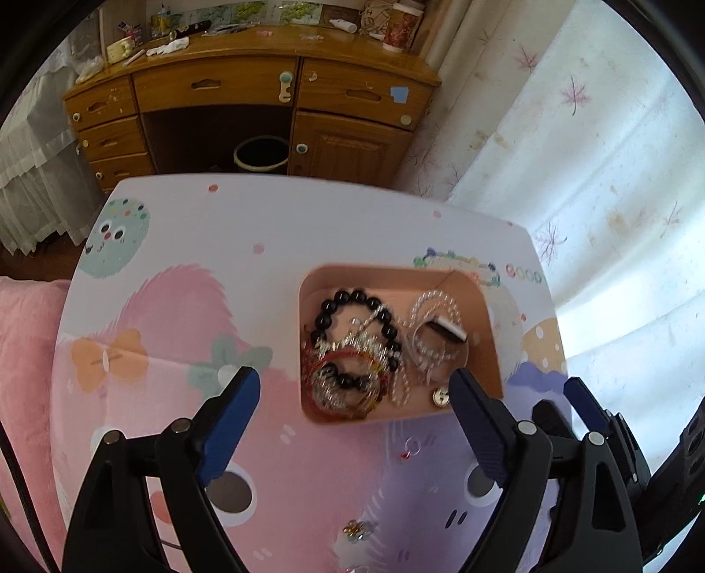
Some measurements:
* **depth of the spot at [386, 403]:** 9 inches.
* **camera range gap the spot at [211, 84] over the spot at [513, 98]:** 7 inches.
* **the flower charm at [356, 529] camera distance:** 7 inches.
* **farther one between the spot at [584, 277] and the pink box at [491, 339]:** The spot at [584, 277].
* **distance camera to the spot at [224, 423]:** 3 inches.
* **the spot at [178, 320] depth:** 9 inches.
